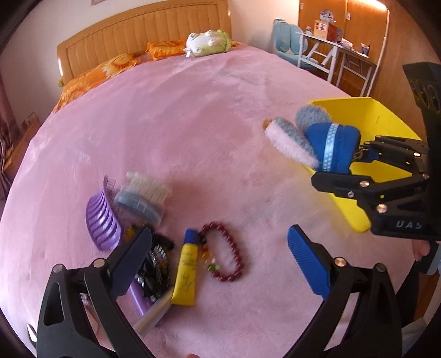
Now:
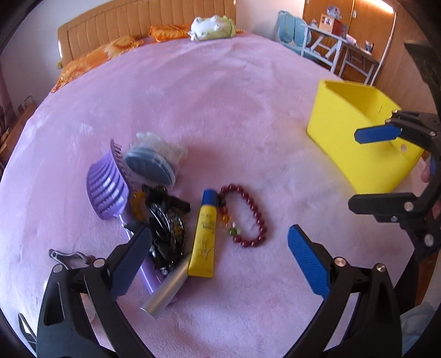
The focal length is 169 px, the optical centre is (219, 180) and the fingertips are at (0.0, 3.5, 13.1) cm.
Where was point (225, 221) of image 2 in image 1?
[205, 258]
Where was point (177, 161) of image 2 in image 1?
[162, 201]
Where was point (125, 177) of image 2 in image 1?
[117, 215]
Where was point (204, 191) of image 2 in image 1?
[186, 230]
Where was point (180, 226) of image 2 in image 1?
[165, 261]
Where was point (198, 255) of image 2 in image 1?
[180, 288]
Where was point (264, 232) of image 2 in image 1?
[241, 268]
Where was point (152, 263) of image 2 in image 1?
[142, 291]
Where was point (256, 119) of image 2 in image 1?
[243, 147]
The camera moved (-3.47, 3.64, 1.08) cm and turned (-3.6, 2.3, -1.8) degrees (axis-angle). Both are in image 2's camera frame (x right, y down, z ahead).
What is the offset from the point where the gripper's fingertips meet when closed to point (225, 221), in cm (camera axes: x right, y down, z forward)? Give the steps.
Same point in image 1: (205, 258)
Lens distortion: small
Without the rotation = (205, 258) rotated by (3.6, -2.3, 1.8) degrees = (196, 245)
Disparity in x = 196 - 225 = -29 px
Pixels from centre = 196 - 219 = -23 px
Depth = (focal length * move right - pixels from centre * move ahead) / disparity = (169 * (-3.47) - (-23) * 1.08) / (-29) = (-586.43 - (-24.84)) / (-29) = -561.59 / (-29) = 19.4 cm
Right of the camera = (x - centre x) * depth / focal length = (225 - 219) * 19.4 / 169 = 0.7 cm
Down from the camera = (y - centre y) * depth / focal length = (221 - 180) * 19.4 / 169 = 4.7 cm
From the fingertips = (right, down, depth) - fingertips = (0.7, 4.7, 19.4) - (0.0, 3.5, 13.1) = (0.7, 1.2, 6.3) cm
Between the fingers? no
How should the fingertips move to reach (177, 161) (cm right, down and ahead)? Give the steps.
Same point in image 1: (162, 201)
Lens distortion: small
Without the rotation = (162, 201) rotated by (3.6, -2.3, 1.8) degrees = (154, 189)
Disparity in y = 189 - 161 = 28 px
Pixels from centre = 189 - 180 = 9 px
Depth = (focal length * move down - pixels from centre * move ahead) / disparity = (169 * 3.64 - 9 * 1.08) / 28 = (615.16 - 9.72) / 28 = 605.44 / 28 = 21.6 cm
Right of the camera = (x - centre x) * depth / focal length = (177 - 219) * 21.6 / 169 = -5.4 cm
Down from the camera = (y - centre y) * depth / focal length = (161 - 180) * 21.6 / 169 = -2.4 cm
From the fingertips = (right, down, depth) - fingertips = (-5.4, -2.4, 21.6) - (0.0, 3.5, 13.1) = (-5.4, -5.9, 8.5) cm
Between the fingers? no
